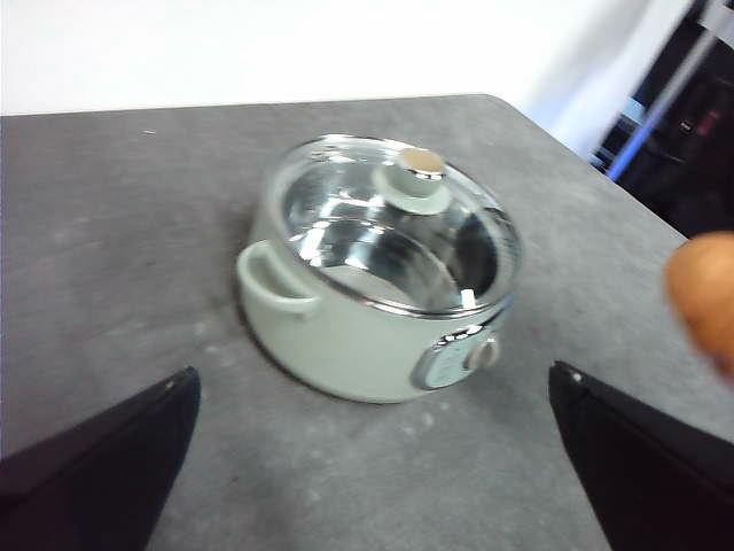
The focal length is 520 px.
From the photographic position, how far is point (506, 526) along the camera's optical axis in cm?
42.9

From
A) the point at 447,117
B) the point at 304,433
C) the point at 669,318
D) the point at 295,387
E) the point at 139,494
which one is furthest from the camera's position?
the point at 447,117

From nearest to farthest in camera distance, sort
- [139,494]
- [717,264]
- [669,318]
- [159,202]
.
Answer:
[139,494] < [717,264] < [159,202] < [669,318]

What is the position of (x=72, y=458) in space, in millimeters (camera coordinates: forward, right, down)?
(85, -49, 30)

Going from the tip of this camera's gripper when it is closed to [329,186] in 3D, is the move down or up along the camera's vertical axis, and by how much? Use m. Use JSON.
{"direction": "up", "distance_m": 0.114}

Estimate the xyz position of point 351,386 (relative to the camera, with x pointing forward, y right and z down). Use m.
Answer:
(0.432, -0.020, 0.091)

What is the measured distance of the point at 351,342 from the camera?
1.302 ft

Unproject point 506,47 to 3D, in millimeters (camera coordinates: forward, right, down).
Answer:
(1067, 267, -467)

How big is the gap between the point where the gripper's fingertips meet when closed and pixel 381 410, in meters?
0.35

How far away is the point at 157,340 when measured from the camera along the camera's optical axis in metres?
0.46

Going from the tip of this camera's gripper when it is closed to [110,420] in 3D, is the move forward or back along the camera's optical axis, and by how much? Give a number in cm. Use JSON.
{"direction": "back", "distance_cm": 3.4}

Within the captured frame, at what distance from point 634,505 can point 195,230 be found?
0.54m

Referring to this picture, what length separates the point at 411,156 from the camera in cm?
42.6

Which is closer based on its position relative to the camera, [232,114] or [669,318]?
[669,318]

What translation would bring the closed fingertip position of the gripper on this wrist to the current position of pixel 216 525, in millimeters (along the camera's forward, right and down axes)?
(236, -112, 148)

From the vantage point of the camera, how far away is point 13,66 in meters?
0.59

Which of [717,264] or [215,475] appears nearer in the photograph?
[717,264]

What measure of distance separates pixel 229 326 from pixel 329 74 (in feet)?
1.74

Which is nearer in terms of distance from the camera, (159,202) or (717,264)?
(717,264)

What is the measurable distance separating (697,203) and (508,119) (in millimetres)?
858

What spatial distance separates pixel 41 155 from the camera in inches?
23.14

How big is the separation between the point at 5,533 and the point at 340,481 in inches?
14.51

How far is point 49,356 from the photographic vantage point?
1.384ft

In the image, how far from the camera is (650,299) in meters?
0.73

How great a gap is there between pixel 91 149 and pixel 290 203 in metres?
0.32

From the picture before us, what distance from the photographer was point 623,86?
4.884 feet

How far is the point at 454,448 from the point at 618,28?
120.0 cm
